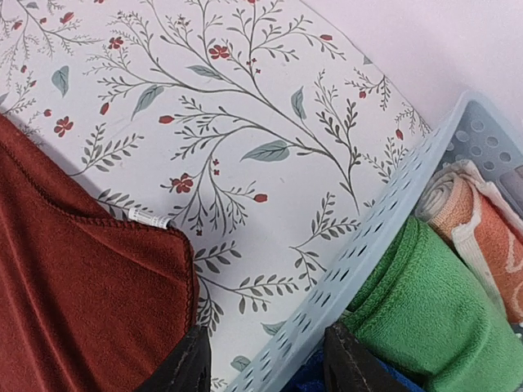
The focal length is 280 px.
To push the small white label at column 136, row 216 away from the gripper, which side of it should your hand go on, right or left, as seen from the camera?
right
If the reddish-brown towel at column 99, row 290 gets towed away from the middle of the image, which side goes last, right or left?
right
